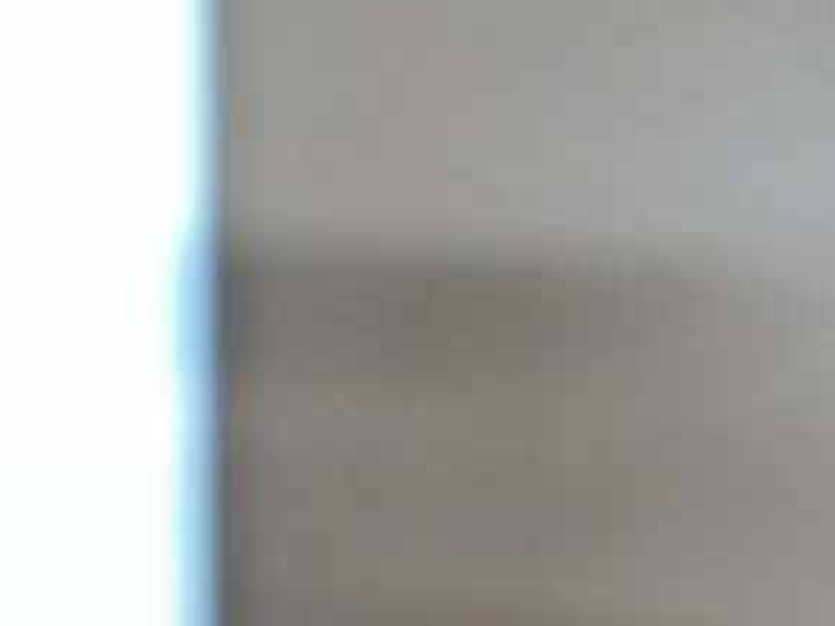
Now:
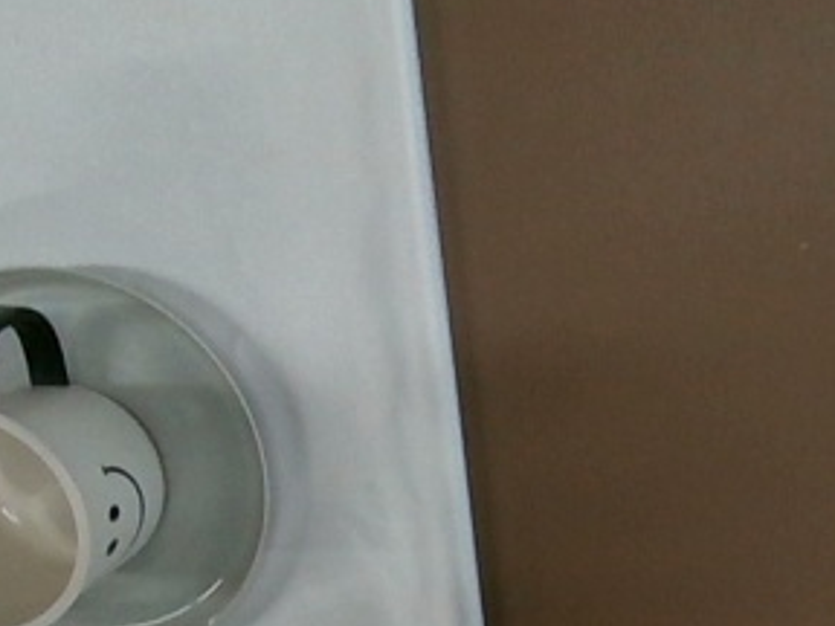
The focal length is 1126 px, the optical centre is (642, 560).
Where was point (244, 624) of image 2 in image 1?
out of view
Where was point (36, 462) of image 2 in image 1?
out of view
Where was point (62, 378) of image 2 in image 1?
out of view
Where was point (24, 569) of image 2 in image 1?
out of view
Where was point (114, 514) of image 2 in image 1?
out of view
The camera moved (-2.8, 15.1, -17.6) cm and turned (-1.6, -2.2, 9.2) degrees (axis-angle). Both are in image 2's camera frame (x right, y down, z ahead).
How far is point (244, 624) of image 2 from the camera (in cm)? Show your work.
Match in image 1: out of view, so can't triangulate
Depth ≈ 53.7 cm
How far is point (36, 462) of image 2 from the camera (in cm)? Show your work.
Match in image 1: out of view, so can't triangulate
Depth ≈ 50.9 cm
